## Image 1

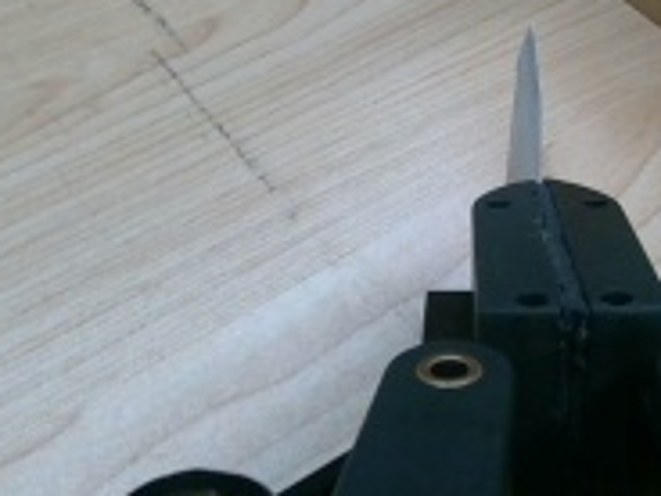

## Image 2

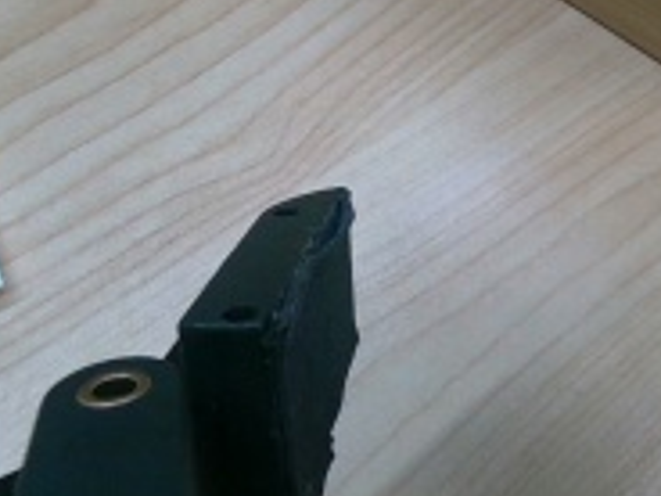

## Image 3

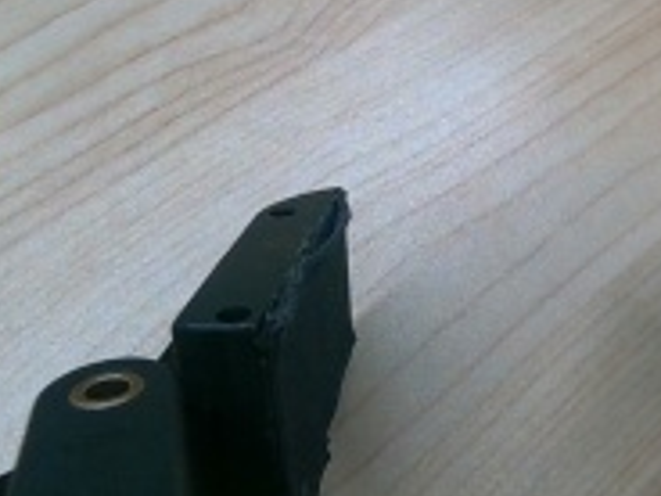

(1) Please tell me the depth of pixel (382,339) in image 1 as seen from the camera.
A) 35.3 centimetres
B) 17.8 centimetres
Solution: B
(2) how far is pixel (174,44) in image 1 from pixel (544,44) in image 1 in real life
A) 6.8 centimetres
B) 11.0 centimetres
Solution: B
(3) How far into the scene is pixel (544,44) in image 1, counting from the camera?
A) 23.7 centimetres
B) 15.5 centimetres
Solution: A
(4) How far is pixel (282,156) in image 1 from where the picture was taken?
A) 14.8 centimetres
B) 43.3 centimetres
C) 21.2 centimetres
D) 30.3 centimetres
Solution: C
